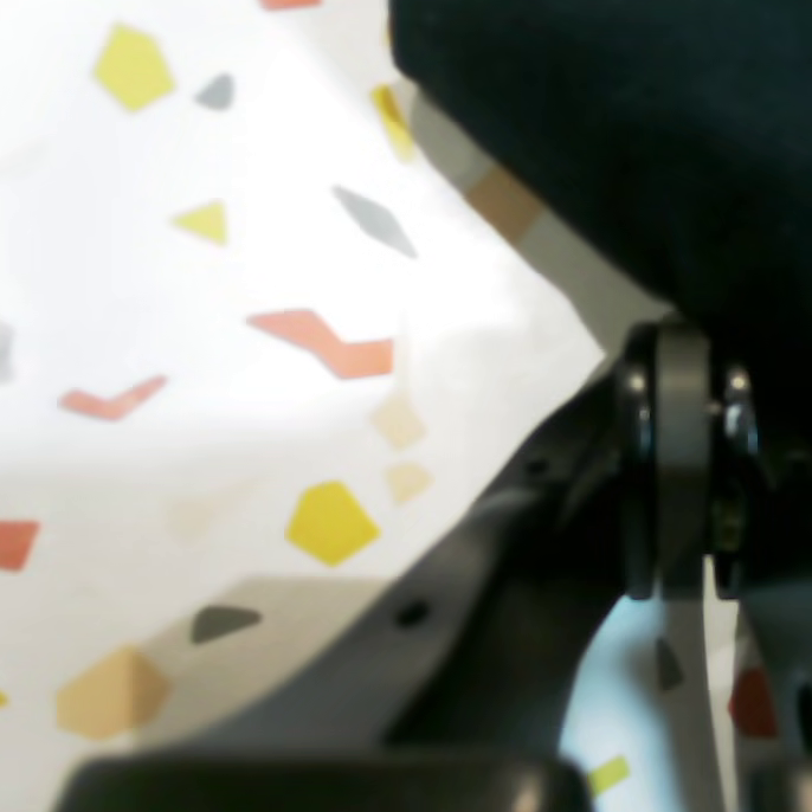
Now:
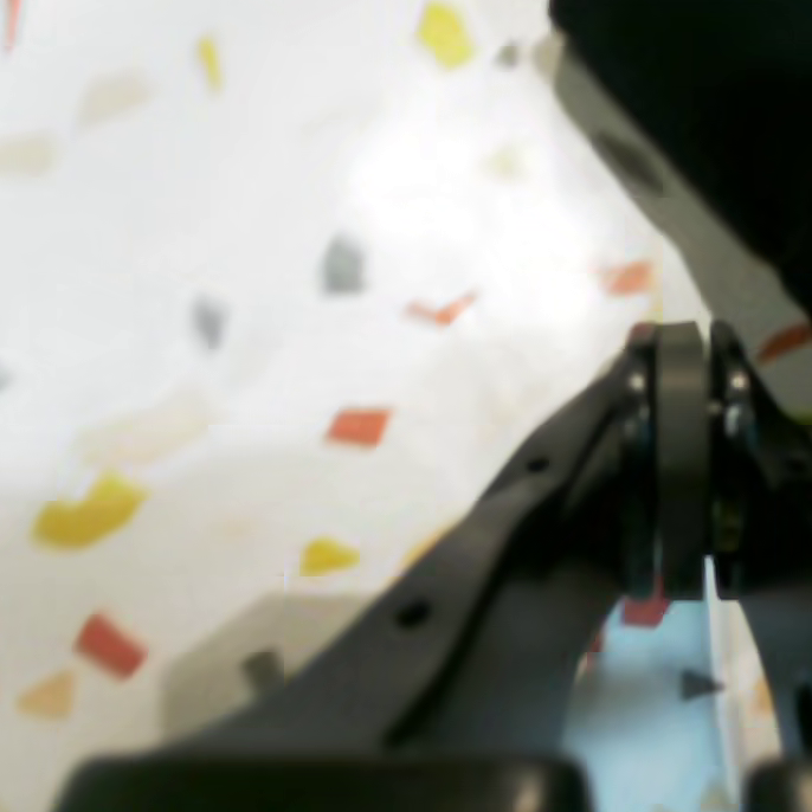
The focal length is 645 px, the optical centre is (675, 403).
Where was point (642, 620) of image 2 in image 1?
hidden
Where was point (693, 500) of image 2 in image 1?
on the gripper
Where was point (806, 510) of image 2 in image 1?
on the gripper
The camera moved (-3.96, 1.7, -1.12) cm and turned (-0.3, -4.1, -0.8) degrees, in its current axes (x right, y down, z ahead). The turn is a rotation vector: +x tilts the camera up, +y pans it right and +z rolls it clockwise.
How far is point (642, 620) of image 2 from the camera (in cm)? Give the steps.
Match in image 1: hidden, so can't triangulate
Depth by eye: about 11.4 cm
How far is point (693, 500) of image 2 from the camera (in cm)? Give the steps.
Match in image 1: it moves with the camera, so can't triangulate
Depth by eye: about 9.6 cm
